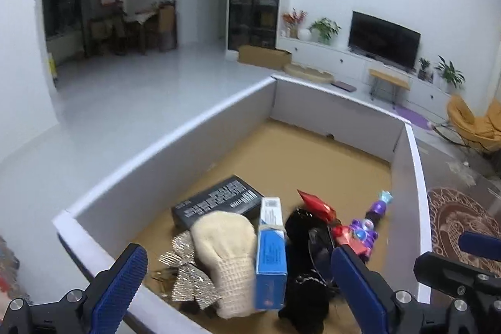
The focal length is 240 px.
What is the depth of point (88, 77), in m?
2.430
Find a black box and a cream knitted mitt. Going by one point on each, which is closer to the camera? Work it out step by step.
Black box: pixel (233, 195), depth ≈ 28.4 cm
Cream knitted mitt: pixel (224, 237), depth ≈ 20.3 cm
Depths: 20.3 < 28.4
Answer: cream knitted mitt
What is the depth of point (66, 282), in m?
0.640
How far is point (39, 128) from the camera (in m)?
1.246
